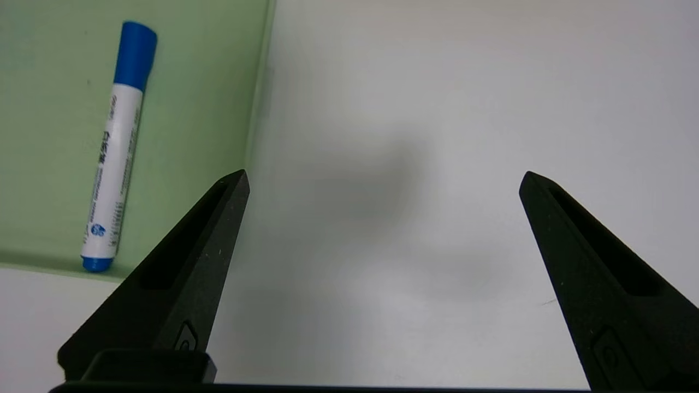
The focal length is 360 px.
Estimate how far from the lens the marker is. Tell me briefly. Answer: The marker appears at a camera distance of 20.9 cm.
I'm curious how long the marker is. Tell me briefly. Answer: The length of the marker is about 14.7 cm.
